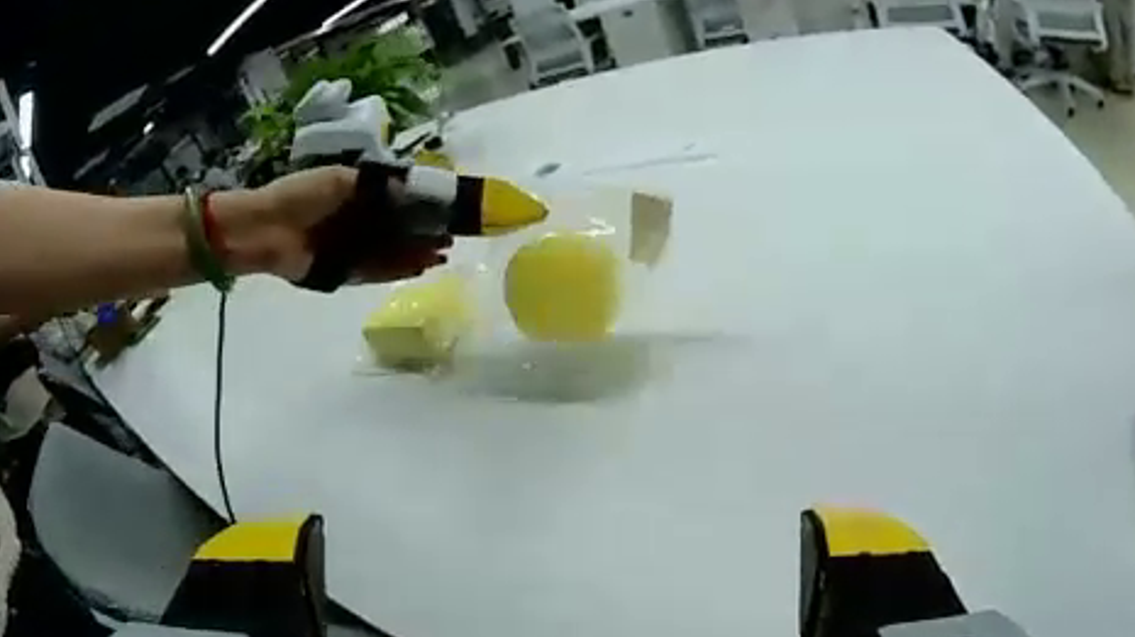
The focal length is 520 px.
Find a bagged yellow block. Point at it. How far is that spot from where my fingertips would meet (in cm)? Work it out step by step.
Where the fingertips would meet: at (603, 504), depth ≈ 12.8 cm
Bagged yellow block: at (413, 333), depth ≈ 43.2 cm
Forward = object depth - fingertip depth = 43.2 - 12.8 = 30.4 cm
Right of the fingertips ≈ -13.8 cm
Down from the fingertips ≈ -2.2 cm
Distance = √(forward² + right² + down²) = √(30.4² + (-13.8)² + (-2.2)²) = 33.5 cm
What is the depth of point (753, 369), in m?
0.310
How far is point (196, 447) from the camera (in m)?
0.483
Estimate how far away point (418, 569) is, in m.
0.274
